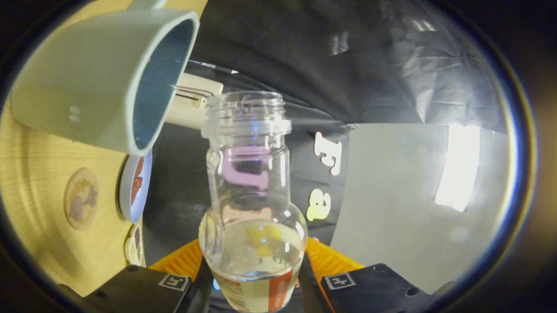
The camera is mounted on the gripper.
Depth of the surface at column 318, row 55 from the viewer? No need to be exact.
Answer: Looks like 68 centimetres.
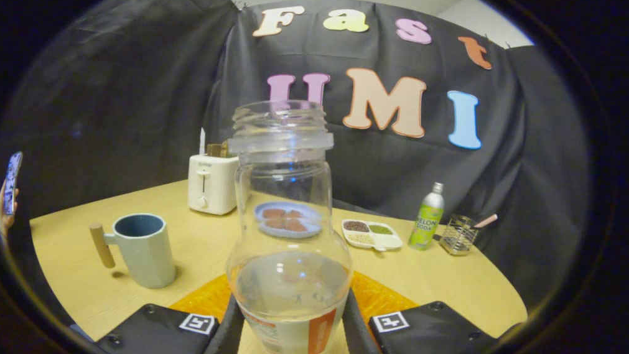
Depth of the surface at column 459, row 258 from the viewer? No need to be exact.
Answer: Looks like 40 centimetres.
